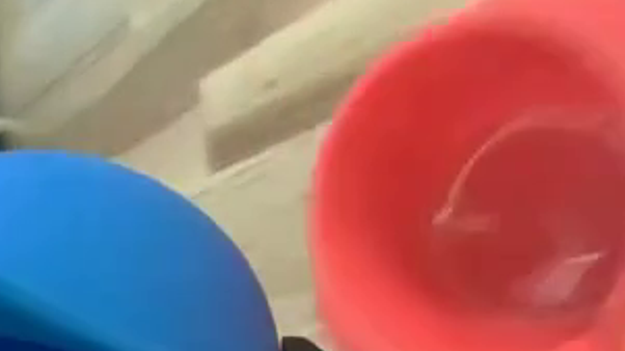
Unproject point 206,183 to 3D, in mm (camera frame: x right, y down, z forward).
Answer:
(-47, 4, 293)

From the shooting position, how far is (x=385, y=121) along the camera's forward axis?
17.6 cm

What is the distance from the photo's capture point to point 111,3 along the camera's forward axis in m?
0.36

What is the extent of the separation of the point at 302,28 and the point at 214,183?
0.07 m

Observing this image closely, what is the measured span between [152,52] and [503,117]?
20.1 centimetres

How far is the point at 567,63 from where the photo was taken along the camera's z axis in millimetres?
147

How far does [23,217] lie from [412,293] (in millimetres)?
119

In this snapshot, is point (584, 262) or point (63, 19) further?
point (63, 19)

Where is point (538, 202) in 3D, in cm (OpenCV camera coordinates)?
(5.7, 0.8, 18.2)

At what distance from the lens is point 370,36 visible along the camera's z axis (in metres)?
0.24

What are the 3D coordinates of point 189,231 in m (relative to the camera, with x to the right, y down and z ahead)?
(-0.018, 0.008, 0.095)

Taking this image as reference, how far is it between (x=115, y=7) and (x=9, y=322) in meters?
0.32

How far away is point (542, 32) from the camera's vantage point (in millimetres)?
143

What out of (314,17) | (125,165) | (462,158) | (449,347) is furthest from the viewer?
(125,165)

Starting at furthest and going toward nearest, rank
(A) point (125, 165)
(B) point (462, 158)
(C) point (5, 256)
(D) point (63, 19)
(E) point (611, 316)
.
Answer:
(D) point (63, 19), (A) point (125, 165), (B) point (462, 158), (E) point (611, 316), (C) point (5, 256)

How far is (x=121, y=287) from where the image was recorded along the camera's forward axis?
80 mm

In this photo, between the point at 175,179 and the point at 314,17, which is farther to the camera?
the point at 175,179

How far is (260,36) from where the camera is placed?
0.28 meters

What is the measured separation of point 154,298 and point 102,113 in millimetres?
294

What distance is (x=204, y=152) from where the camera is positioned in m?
0.30

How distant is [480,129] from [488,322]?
50 millimetres

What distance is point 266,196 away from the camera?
269 mm

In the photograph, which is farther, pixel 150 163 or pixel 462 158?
pixel 150 163
